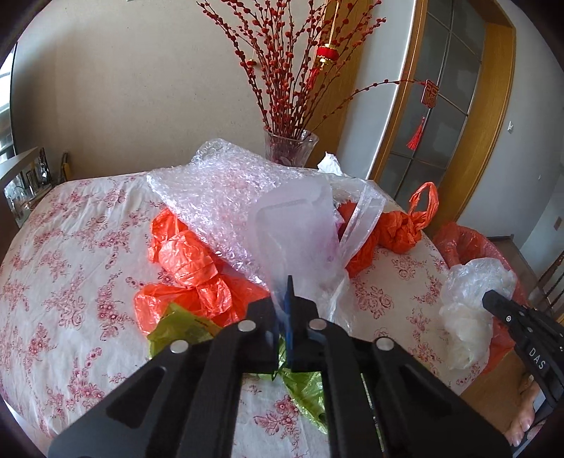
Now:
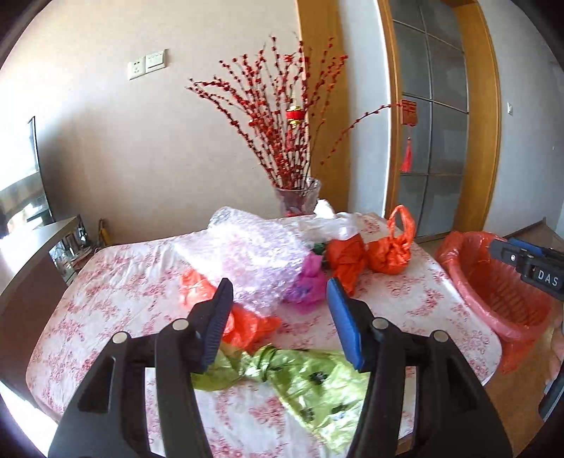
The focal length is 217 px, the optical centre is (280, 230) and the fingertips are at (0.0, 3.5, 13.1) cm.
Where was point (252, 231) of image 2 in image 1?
[258, 174]
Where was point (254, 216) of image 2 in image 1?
[257, 156]
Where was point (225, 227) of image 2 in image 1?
[218, 163]
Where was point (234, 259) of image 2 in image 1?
[234, 207]
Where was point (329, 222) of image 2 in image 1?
[345, 180]
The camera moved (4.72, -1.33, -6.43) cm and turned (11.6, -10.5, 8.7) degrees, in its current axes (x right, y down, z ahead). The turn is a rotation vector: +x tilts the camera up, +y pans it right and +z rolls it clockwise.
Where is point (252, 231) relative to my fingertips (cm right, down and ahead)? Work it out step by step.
Match in image 1: (258, 174)
Lens distortion: small
Without the rotation = (258, 174) rotated by (-11.6, 10.5, -8.7) degrees = (293, 220)
Shift in x = 293 - 252 = 41 px
Pixels from centre = 293 - 280 = 13 px
Depth = (focal length * move right - pixels from centre * move ahead) / shift = (217 * 4.72 - 13 * (-6.43)) / 41 = (1024.24 - (-83.59)) / 41 = 1107.83 / 41 = 27.0 cm
Right of the camera = (x - centre x) * depth / focal length = (252 - 280) * 27.0 / 217 = -3.5 cm
Down from the camera = (y - centre y) * depth / focal length = (231 - 230) * 27.0 / 217 = 0.1 cm
From the fingertips = (right, down, depth) - fingertips = (-3.5, 0.1, 27.0) - (0.0, 3.5, 13.1) = (-3.5, -3.4, 13.9) cm
If I closed now, would that point be between the fingertips? no
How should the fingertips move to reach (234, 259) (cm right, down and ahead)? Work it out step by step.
Match in image 1: (234, 207)
Lens distortion: small
Without the rotation = (234, 207) rotated by (-11.6, 10.5, -8.7) degrees = (275, 255)
Shift in x = 275 - 234 = 41 px
Pixels from centre = 275 - 280 = -5 px
Depth = (focal length * move right - pixels from centre * move ahead) / shift = (217 * 4.72 - (-5) * (-6.43)) / 41 = (1024.24 - 32.15) / 41 = 992.09 / 41 = 24.2 cm
Right of the camera = (x - centre x) * depth / focal length = (234 - 280) * 24.2 / 217 = -5.1 cm
Down from the camera = (y - centre y) * depth / focal length = (259 - 230) * 24.2 / 217 = 3.2 cm
From the fingertips = (right, down, depth) - fingertips = (-5.1, 3.2, 24.2) - (0.0, 3.5, 13.1) = (-5.1, -0.3, 11.1) cm
If I closed now, would that point be between the fingertips? no
